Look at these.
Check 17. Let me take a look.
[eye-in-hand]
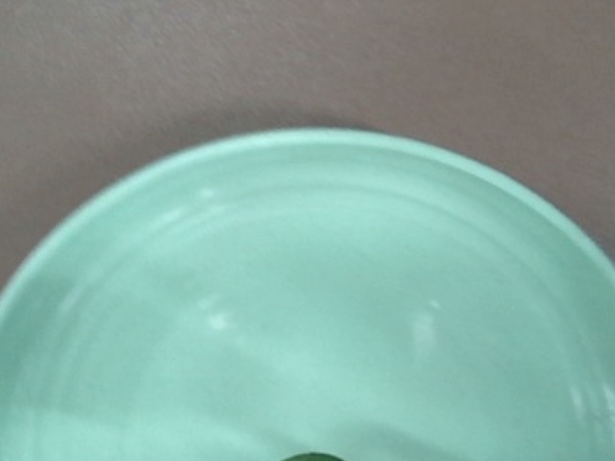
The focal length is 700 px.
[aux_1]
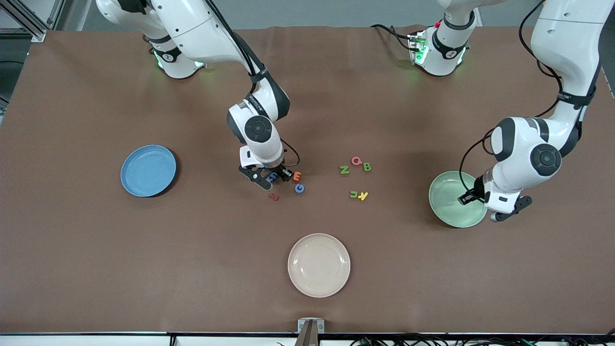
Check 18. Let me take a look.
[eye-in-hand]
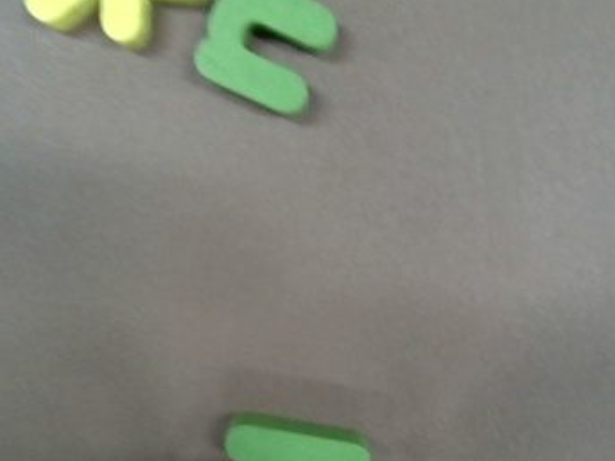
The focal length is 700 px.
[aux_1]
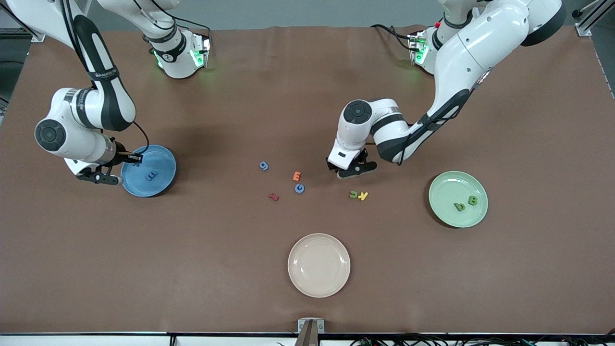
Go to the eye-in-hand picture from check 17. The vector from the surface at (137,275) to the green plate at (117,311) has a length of 0.5in.
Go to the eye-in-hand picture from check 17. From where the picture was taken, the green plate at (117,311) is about 7.7in away.
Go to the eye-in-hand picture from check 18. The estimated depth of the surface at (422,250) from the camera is 6.0in.
